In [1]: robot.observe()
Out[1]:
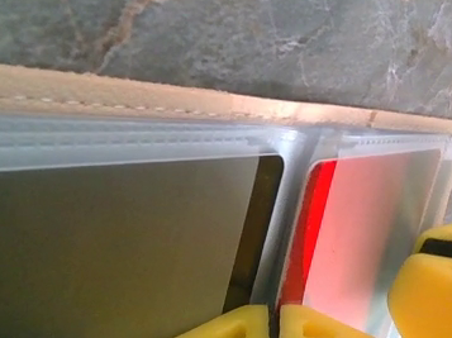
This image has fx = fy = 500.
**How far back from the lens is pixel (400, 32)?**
10.4 centimeters

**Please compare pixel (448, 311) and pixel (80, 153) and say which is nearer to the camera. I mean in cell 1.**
pixel (80, 153)

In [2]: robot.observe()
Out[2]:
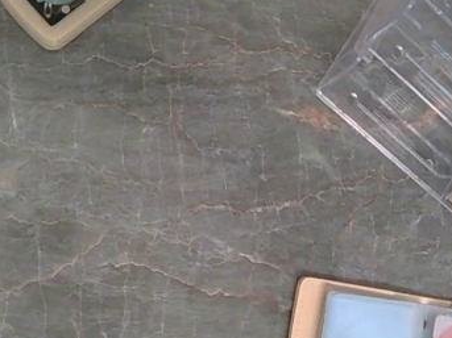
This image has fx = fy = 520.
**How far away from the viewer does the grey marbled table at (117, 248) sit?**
24.4 centimeters

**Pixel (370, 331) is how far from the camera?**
27.5 centimeters

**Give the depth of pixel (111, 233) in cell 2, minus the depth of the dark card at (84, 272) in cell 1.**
17.5 centimeters

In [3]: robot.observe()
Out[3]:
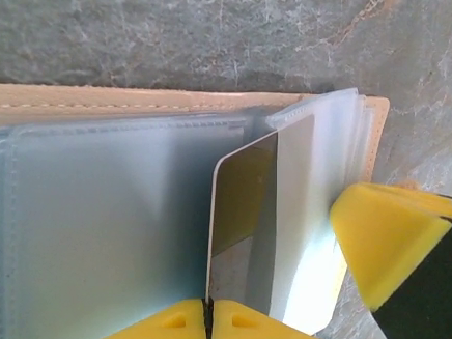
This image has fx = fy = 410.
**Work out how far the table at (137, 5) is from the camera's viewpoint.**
7.7 centimeters

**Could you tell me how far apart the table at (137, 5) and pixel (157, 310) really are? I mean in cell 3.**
7.5 centimeters

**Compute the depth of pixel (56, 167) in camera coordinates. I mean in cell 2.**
23.9 centimeters

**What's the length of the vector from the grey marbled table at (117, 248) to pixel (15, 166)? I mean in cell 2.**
6.0 centimeters

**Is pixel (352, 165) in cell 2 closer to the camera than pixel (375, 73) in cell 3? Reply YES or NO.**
NO

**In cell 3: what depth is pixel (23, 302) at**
7.9 centimeters

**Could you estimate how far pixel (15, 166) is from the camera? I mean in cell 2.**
23.3 centimeters

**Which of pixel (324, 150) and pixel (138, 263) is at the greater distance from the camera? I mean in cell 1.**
pixel (324, 150)

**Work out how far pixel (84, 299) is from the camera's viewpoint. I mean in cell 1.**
7.0 centimeters

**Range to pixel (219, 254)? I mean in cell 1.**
8.5 centimeters

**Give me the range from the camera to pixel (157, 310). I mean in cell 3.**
10.7 centimeters

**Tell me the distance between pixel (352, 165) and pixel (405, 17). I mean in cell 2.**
9.1 centimeters

